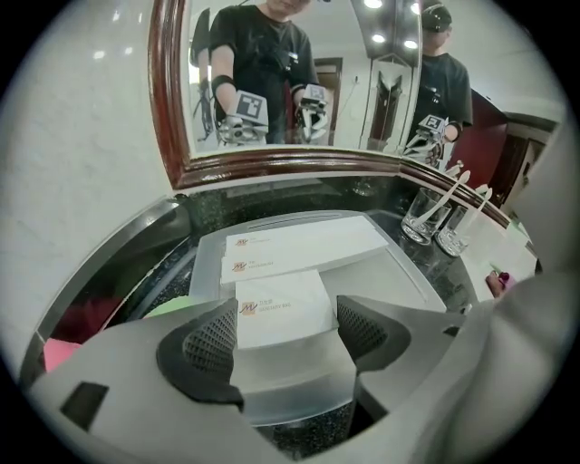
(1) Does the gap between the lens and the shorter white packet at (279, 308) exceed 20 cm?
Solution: No.
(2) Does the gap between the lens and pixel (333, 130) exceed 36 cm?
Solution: No.
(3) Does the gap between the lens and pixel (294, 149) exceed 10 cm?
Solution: Yes.
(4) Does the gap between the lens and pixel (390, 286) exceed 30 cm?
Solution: No.
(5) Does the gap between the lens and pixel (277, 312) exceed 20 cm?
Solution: No.
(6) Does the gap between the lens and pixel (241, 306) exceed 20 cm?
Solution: No.
